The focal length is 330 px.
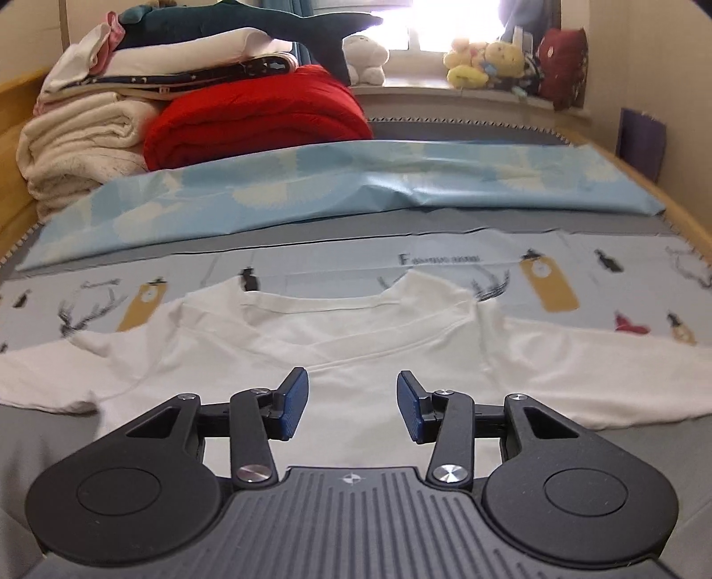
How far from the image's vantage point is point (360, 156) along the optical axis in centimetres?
69.3

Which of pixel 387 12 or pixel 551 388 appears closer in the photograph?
pixel 551 388

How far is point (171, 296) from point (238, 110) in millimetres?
443

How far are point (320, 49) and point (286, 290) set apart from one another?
72.4cm

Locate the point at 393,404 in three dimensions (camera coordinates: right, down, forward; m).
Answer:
(0.042, 0.104, 0.312)

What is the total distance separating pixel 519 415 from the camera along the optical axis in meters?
0.08

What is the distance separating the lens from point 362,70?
1.05 metres

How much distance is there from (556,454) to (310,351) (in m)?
0.33

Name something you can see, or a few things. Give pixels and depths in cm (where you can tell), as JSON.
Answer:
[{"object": "white T-shirt", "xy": [356, 356], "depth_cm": 36.4}, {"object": "grey bed", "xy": [54, 445]}, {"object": "folded red blanket", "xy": [254, 120], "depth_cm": 64.9}, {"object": "light-blue patterned cloth", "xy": [312, 178], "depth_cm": 66.9}, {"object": "printed sheet", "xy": [556, 267], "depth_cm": 45.0}]

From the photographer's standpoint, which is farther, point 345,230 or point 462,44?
point 462,44

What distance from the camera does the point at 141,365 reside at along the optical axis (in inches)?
14.36

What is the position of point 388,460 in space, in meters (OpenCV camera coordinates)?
(0.033, 0.142, 0.267)

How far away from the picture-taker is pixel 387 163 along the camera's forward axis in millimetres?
689

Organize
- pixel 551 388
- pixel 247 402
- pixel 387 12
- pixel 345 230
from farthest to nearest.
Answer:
pixel 387 12, pixel 345 230, pixel 551 388, pixel 247 402

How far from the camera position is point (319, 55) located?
744mm

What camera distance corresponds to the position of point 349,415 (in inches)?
11.90

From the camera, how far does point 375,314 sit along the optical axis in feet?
1.35

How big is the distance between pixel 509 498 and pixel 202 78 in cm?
95.3
